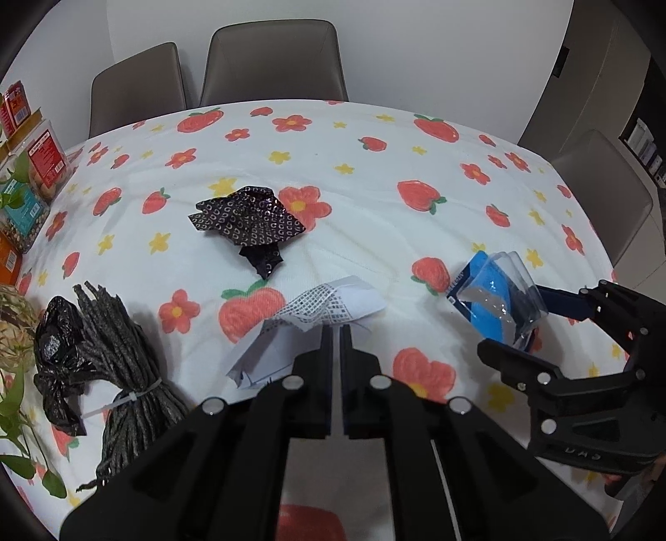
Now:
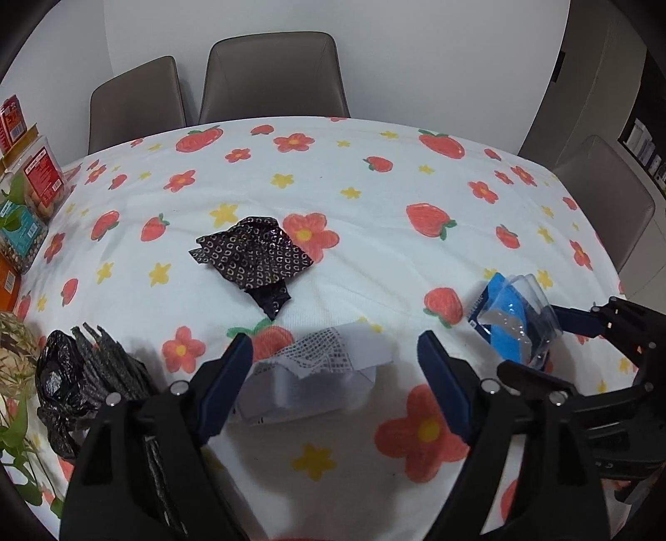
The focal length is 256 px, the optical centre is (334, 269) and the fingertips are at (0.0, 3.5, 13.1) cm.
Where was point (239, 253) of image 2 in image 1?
[236, 216]
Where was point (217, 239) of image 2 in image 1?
[215, 203]
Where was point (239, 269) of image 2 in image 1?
[235, 229]
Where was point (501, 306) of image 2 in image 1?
[482, 283]
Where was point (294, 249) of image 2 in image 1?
[288, 217]
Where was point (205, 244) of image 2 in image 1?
[204, 207]
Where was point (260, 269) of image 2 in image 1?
[255, 231]
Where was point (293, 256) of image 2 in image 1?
[286, 222]
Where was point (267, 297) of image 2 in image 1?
[260, 259]
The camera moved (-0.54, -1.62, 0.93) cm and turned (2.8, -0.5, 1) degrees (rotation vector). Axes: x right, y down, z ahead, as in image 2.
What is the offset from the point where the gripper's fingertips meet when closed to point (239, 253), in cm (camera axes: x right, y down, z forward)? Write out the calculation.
Same point in image 1: (236, 216)
Lens distortion: too large to triangulate
Depth by eye ≈ 14.9 cm
Right of the camera ≈ -5.8 cm
Down from the camera ≈ -1.0 cm
Offset = (right, down, depth) - fingertips = (-5.8, -1.0, 14.9) - (0.0, 3.5, 13.1) = (-5.8, -4.5, 1.8) cm
Between the fingers? no
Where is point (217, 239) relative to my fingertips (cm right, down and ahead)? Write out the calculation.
Same point in image 1: (215, 203)
Lens distortion: too large to triangulate
Depth by eye ≈ 14.5 cm
Right of the camera ≈ -7.2 cm
Down from the camera ≈ -1.9 cm
Offset = (right, down, depth) - fingertips = (-7.2, -1.9, 14.5) - (0.0, 3.5, 13.1) = (-7.2, -5.4, 1.4) cm
Between the fingers? no
